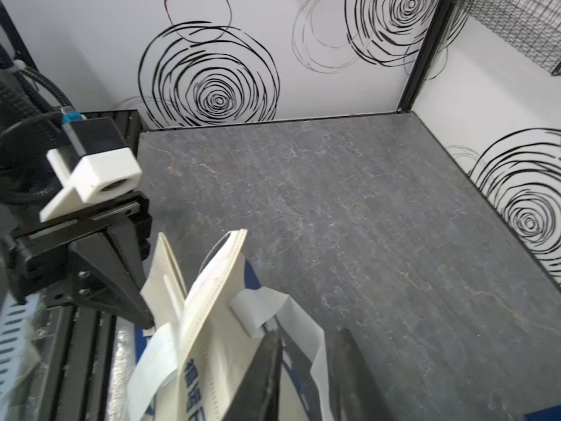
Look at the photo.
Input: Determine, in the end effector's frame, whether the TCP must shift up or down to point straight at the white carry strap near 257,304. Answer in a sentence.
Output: In the tool frame, pointing straight at the white carry strap near 257,304 requires the gripper to move down.
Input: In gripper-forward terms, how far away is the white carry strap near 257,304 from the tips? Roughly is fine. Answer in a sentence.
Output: That'd be 8 centimeters.
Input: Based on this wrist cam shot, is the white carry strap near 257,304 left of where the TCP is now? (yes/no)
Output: yes
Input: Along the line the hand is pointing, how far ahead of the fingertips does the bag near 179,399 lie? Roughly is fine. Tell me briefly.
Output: About 2 centimeters.
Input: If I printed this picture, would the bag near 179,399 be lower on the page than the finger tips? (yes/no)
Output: Yes.
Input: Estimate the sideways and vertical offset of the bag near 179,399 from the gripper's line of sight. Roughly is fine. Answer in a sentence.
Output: Move 7 centimeters to the left and 7 centimeters down.
